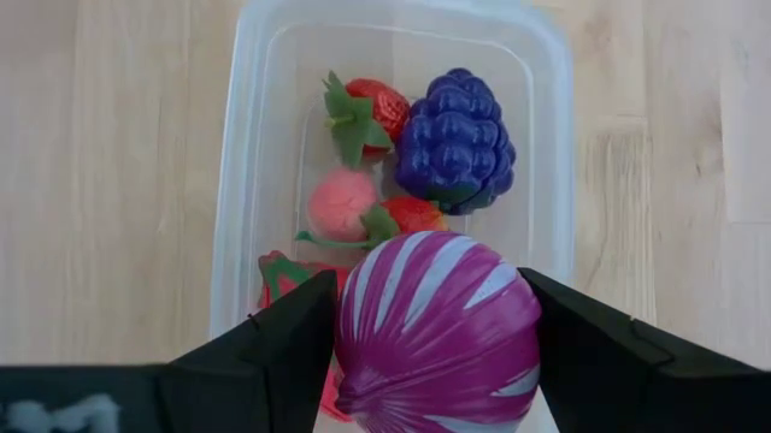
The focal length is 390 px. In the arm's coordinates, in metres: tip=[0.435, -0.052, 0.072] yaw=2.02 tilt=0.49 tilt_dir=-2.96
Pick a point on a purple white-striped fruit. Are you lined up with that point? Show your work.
Purple white-striped fruit: at (436, 331)
Where the gripper would land: (425, 286)
Offset right in the image ~ -0.005 m (measured in the arm's xy plane; from this camera angle, the point appears right of the landing spot)
Offset up in the image ~ -0.008 m
Image right, in the arm's axes = (cos(yaw), sin(yaw)) = (cos(2.02), sin(2.02)) = (-0.434, 0.901)
Image up, in the arm's axes = (-sin(yaw), cos(yaw)) = (-0.901, -0.434)
Move = offset right * image right + offset up * image up = -0.005 * (-0.434, 0.901) + (-0.008) * (-0.901, -0.434) = (0.009, -0.001) m
New position = tip + move = (0.435, -0.052) + (0.009, -0.001) = (0.444, -0.053) m
Length of the move = sqrt(0.009**2 + (-0.001)**2) = 0.009 m
Lined up (within 0.02 m)? 0.009 < 0.02, so yes
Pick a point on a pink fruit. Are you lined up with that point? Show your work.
Pink fruit: at (341, 201)
Where the gripper would land: (425, 286)
Offset right in the image ~ -0.023 m
Offset up in the image ~ 0.030 m
Image right, in the arm's axes = (cos(yaw), sin(yaw)) = (cos(2.02), sin(2.02)) = (-0.434, 0.901)
Image up, in the arm's axes = (-sin(yaw), cos(yaw)) = (-0.901, -0.434)
Move = offset right * image right + offset up * image up = -0.023 * (-0.434, 0.901) + 0.030 * (-0.901, -0.434) = (-0.017, -0.034) m
New position = tip + move = (0.435, -0.052) + (-0.017, -0.034) = (0.418, -0.086) m
Length of the move = sqrt((-0.017)**2 + (-0.034)**2) = 0.038 m
Lined up (within 0.02 m)? 0.038 >= 0.02, so no
